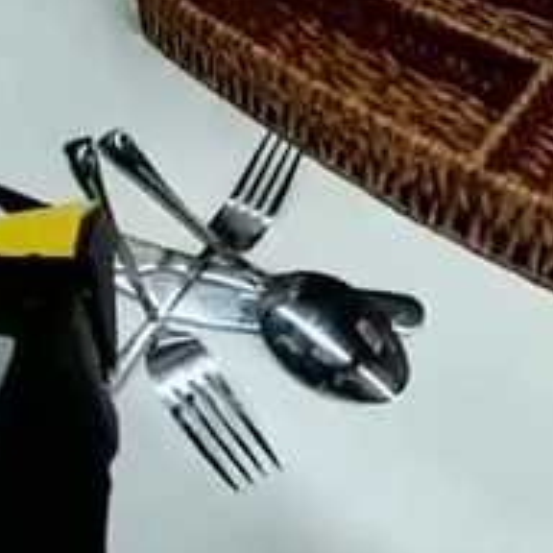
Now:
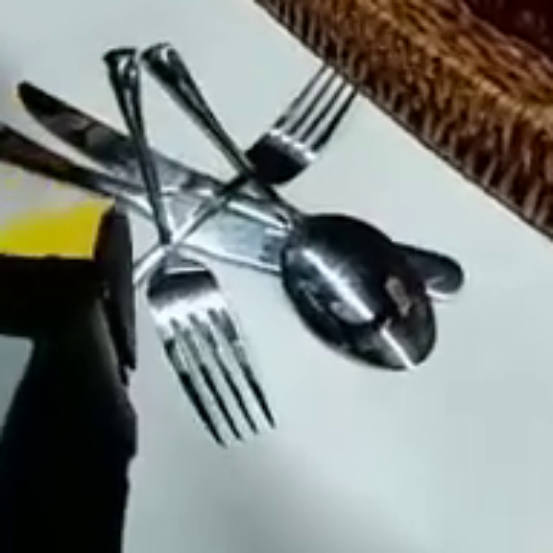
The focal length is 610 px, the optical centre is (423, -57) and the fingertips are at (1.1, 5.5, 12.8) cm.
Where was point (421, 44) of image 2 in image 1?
[353, 104]
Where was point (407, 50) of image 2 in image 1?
[340, 109]
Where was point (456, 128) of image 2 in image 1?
[396, 175]
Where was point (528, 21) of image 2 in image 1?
[451, 64]
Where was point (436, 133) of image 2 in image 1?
[379, 183]
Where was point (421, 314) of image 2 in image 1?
[393, 349]
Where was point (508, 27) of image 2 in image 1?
[433, 72]
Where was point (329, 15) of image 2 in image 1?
[265, 84]
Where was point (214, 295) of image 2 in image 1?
[206, 360]
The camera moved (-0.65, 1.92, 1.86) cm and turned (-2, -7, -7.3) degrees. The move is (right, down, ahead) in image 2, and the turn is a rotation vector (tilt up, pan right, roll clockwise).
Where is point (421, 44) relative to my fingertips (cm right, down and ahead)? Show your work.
Same point in image 1: (353, 104)
Lens distortion: too large to triangulate
Estimated depth: about 24.3 cm
Right of the camera = (x - centre x) * depth / focal length = (421 - 423) * 24.3 / 610 = -0.1 cm
Down from the camera = (y - centre y) * depth / focal length = (44 - (-57)) * 24.3 / 610 = 4.0 cm
From the fingertips = (right, down, depth) - fingertips = (-0.1, 4.0, 24.3) - (1.1, 5.5, 12.8) = (-1.2, -1.5, 11.5) cm
Between the fingers? no
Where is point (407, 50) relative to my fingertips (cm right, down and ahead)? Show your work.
Same point in image 1: (340, 109)
Lens distortion: too large to triangulate
Estimated depth: about 25.0 cm
Right of the camera = (x - centre x) * depth / focal length = (407 - 423) * 25.0 / 610 = -0.7 cm
Down from the camera = (y - centre y) * depth / focal length = (50 - (-57)) * 25.0 / 610 = 4.4 cm
From the fingertips = (right, down, depth) - fingertips = (-0.7, 4.4, 25.0) - (1.1, 5.5, 12.8) = (-1.8, -1.1, 12.2) cm
Between the fingers? no
